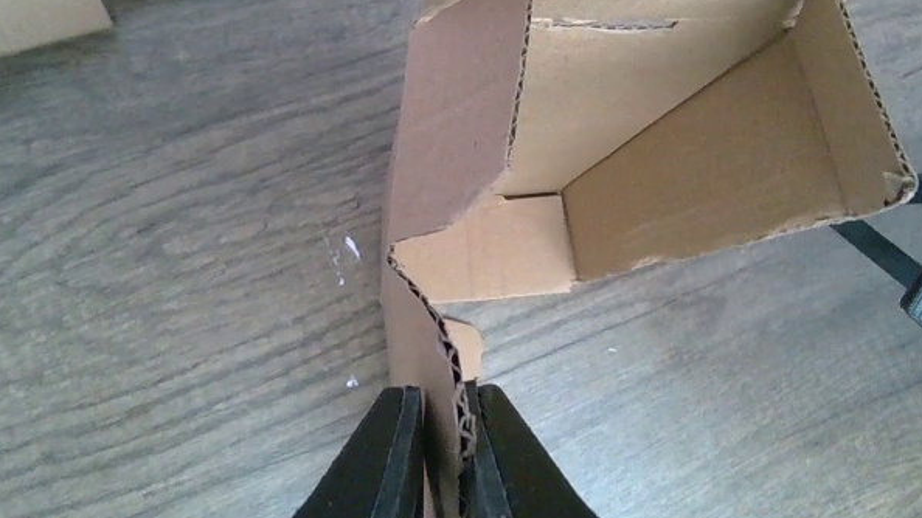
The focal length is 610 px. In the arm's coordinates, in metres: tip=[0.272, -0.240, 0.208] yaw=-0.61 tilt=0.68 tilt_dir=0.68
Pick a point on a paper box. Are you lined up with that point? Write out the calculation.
Paper box: pixel (641, 89)
Spot straight below the gripper: (443, 420)
Gap right in the image ≈ 0.076 m
Gap up in the image ≈ 0.085 m
Image right, in the arm's axes = (cos(yaw), sin(yaw)) = (cos(-0.61), sin(-0.61)) = (0.820, -0.573)
Image up, in the arm's axes = (-sin(yaw), cos(yaw)) = (0.573, 0.820)
Move = gap right · image right + gap up · image up = 0.076 · (0.820, -0.573) + 0.085 · (0.573, 0.820) = (0.111, 0.026) m
New position = tip + move = (0.272, -0.240) + (0.111, 0.026) = (0.383, -0.214) m
Distance to move = √(0.111² + 0.026²) = 0.114 m
Lined up (within 0.02 m)? 0.114 ≥ 0.02, so no
